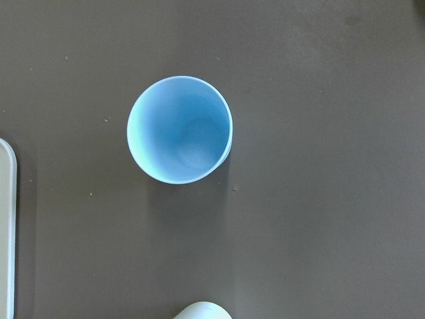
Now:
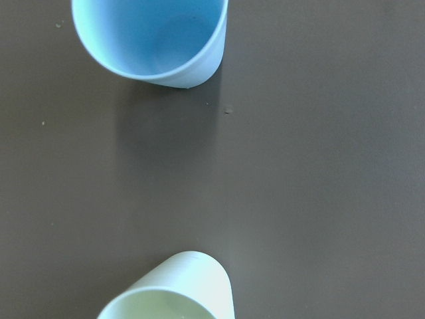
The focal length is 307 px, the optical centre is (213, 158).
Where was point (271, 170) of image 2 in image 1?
[268, 236]
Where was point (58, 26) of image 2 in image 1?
[106, 120]
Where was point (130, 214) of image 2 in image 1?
[156, 269]
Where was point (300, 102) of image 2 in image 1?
[291, 184]
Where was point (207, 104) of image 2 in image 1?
[219, 182]
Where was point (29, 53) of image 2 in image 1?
[83, 140]
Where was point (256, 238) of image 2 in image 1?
[257, 292]
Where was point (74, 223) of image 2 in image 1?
[111, 275]
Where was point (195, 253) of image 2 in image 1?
[208, 304]
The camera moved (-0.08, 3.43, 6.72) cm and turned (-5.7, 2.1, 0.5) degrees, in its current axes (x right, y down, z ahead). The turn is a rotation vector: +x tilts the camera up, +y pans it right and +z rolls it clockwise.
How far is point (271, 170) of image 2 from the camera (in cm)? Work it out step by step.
Match in image 1: (268, 236)
Lens distortion: small
Corrected for the turn = (268, 236) rotated by (5.7, -2.1, -0.5) degrees = (256, 203)
Shift in y = 203 - 170 = 33 px
Pixels from centre = 203 - 158 = 45 px
Depth = (focal length × move down - pixels from centre × move ahead) / shift = (307 × 3.43 - 45 × 6.72) / 33 = (1053.01 - 302.4) / 33 = 750.61 / 33 = 22.7 cm
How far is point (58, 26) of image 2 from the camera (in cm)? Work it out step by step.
Match in image 1: (106, 120)
Lens distortion: small
Corrected for the turn = (106, 120) rotated by (5.7, -2.1, -0.5) degrees = (91, 89)
Shift in y = 89 - 26 = 63 px
Pixels from centre = 89 - 158 = -69 px
Depth = (focal length × move down - pixels from centre × move ahead) / shift = (307 × 3.43 - (-69) × 6.72) / 63 = (1053.01 - (-463.68)) / 63 = 1516.69 / 63 = 24.1 cm
